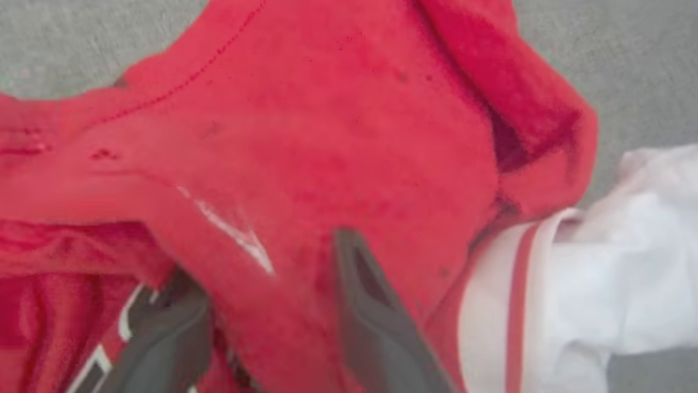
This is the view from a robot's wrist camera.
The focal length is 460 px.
Query: Is the surface at (68, 125) at less than 50 millimetres from the camera? Yes or no?
Result: no
Query: Depth of the surface at (457, 215) minus depth of the surface at (99, 161)?
Result: around 37 millimetres
Query: How far is the surface at (661, 303) located from the surface at (168, 109)?
Result: around 144 millimetres
Query: What's the range from the camera to the surface at (168, 109)?
Result: around 134 millimetres
Query: The surface at (632, 356) vs the surface at (54, 103): is the first one nearer the camera? Yes or no?
Result: no
Query: What is the distance between the camera and the surface at (661, 303)?
Result: around 123 millimetres
Query: Measure the straight-line distance from the surface at (68, 125) to the surface at (632, 356).
Result: around 217 millimetres
